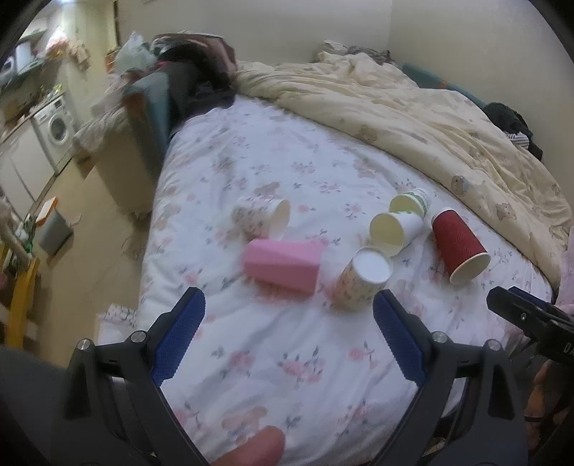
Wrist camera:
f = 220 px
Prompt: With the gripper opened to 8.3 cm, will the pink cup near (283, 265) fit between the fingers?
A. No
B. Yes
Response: B

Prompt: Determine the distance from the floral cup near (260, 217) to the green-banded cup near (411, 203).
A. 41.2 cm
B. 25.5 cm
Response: B

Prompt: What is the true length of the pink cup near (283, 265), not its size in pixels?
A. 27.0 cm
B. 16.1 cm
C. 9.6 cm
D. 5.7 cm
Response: C

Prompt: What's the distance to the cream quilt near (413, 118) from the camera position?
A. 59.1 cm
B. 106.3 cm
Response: A

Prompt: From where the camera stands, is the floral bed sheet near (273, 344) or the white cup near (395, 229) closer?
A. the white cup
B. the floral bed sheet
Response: B

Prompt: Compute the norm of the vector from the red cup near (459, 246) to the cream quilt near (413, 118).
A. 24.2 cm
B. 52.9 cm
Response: B

